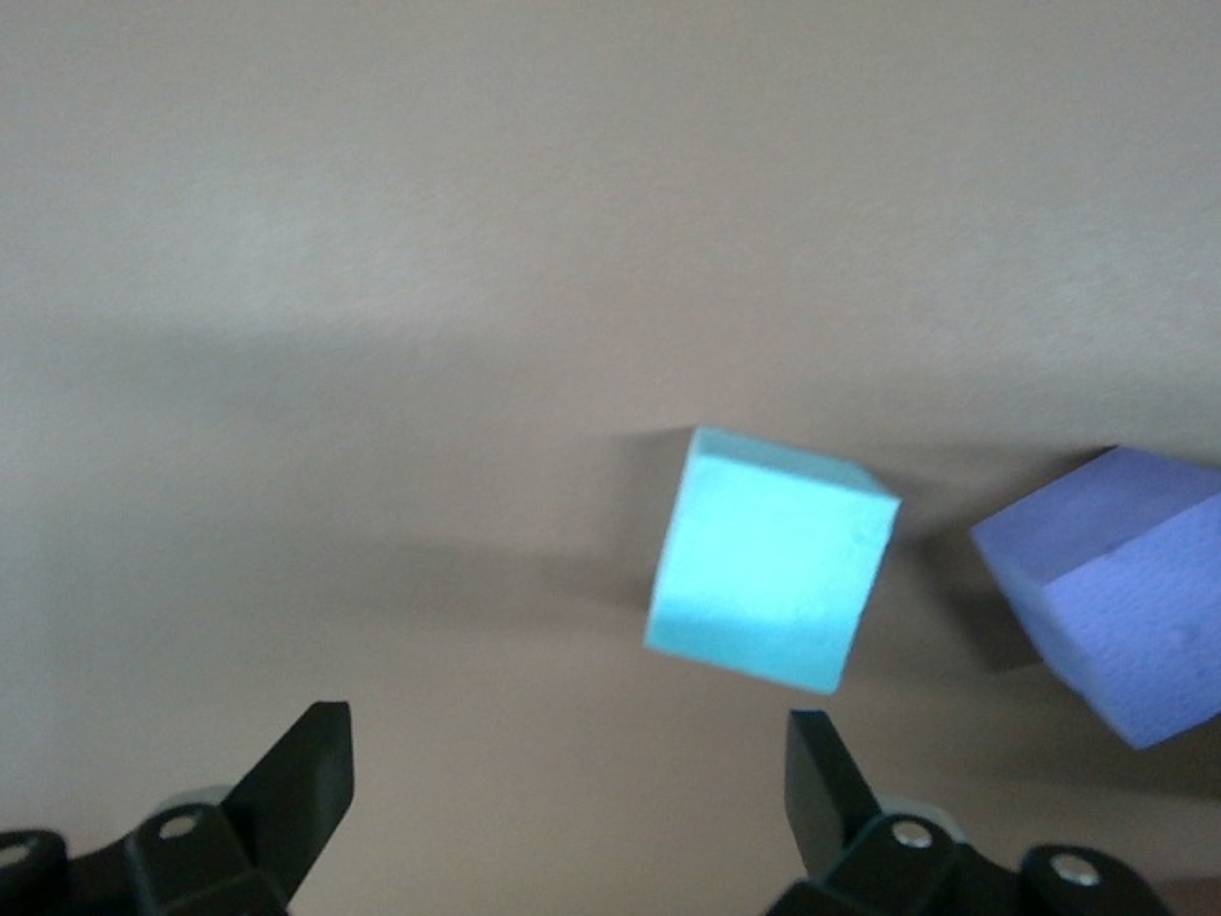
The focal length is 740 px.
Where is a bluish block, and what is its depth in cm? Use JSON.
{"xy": [777, 535], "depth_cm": 21.0}
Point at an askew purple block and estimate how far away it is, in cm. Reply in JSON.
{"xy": [1103, 562], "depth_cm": 20.0}
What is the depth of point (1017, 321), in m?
0.25
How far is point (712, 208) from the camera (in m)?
0.25
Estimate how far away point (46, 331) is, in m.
0.29
